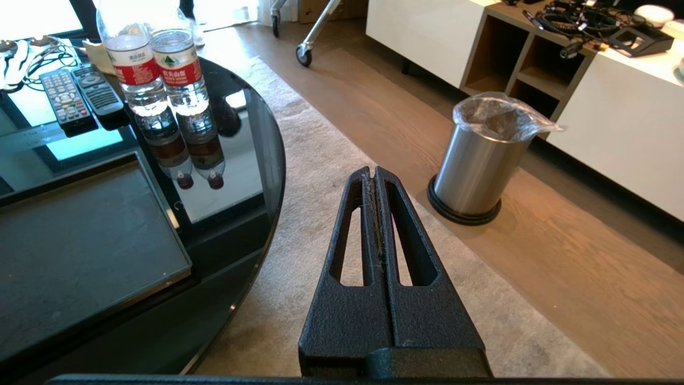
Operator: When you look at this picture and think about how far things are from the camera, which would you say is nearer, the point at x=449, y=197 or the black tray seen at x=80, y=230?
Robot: The black tray seen at x=80, y=230.
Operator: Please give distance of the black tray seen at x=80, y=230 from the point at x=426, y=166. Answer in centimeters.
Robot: Around 101.0 cm.
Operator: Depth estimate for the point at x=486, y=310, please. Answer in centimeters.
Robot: Around 85.2 cm.
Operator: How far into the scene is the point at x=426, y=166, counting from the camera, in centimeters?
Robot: Around 121.7 cm.
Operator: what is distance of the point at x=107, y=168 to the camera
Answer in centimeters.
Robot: Around 50.7 cm.
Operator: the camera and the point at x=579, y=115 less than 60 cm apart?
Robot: Nope.
